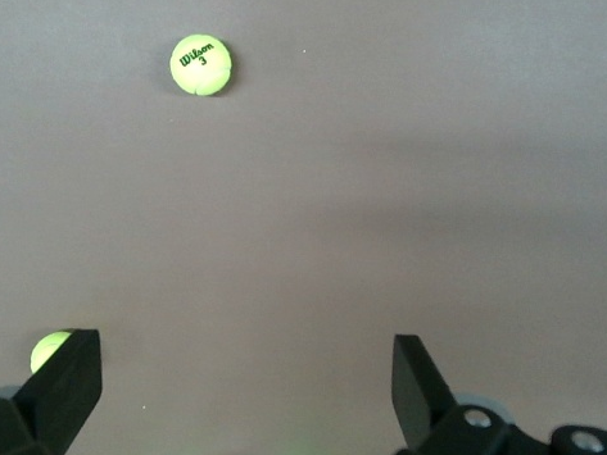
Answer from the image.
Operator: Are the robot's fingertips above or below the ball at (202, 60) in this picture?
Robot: Below.
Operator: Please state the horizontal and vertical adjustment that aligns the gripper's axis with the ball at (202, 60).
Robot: 7.4 centimeters left and 15.3 centimeters up.
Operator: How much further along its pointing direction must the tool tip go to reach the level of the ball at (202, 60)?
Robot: Around 39.4 centimeters.
